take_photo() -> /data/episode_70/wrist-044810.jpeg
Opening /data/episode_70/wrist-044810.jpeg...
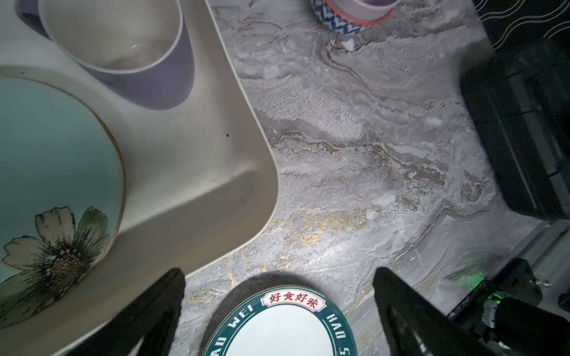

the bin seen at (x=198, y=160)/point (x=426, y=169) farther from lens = Point (x=426, y=169).
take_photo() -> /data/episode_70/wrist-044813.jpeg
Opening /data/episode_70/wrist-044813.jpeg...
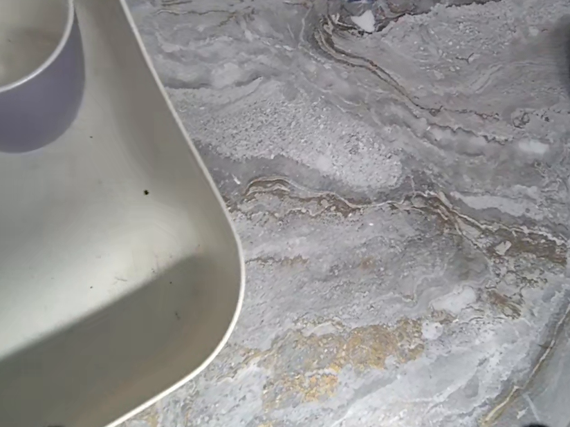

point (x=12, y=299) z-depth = 266 mm.
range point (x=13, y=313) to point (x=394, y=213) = 249 mm.
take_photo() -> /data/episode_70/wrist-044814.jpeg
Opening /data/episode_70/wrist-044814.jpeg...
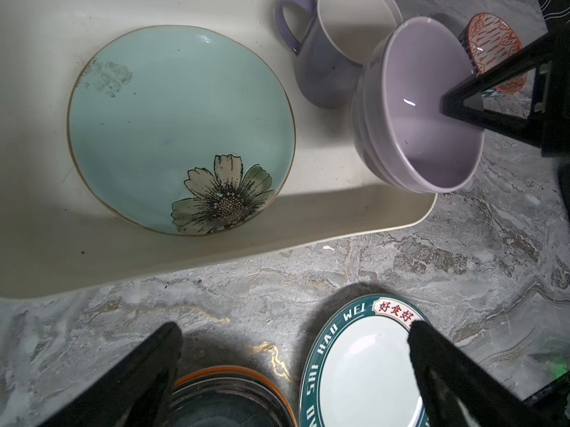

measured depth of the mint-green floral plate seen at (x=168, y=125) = 239 mm.
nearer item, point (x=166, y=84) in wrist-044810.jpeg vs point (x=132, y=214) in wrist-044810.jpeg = Point (x=166, y=84) in wrist-044810.jpeg.
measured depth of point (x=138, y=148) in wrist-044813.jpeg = 301 mm.
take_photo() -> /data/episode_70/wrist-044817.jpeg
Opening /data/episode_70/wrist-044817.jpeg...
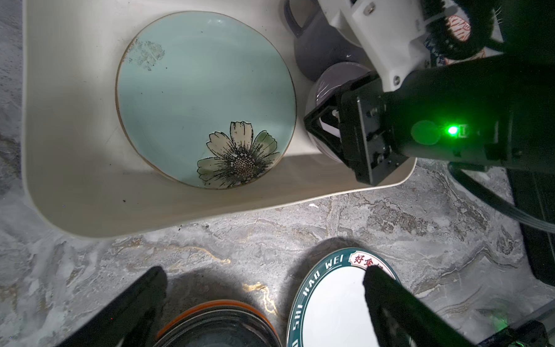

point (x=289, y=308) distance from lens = 257 mm.
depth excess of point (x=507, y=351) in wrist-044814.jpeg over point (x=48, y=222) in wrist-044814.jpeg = 103 mm.
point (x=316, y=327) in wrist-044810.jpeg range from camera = 241 mm.
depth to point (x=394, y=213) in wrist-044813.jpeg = 342 mm.
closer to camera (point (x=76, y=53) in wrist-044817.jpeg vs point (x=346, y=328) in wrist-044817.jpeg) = Point (x=76, y=53) in wrist-044817.jpeg.
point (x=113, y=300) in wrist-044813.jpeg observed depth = 279 mm.
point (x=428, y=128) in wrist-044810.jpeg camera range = 309 mm.
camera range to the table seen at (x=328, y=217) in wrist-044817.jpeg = 290 mm.
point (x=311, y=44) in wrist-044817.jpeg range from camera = 250 mm.
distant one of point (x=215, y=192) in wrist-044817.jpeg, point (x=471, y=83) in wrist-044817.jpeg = Point (x=215, y=192) in wrist-044817.jpeg.
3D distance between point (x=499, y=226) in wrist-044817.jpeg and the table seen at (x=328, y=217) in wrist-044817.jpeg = 365 mm.
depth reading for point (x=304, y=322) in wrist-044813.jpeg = 308 mm.
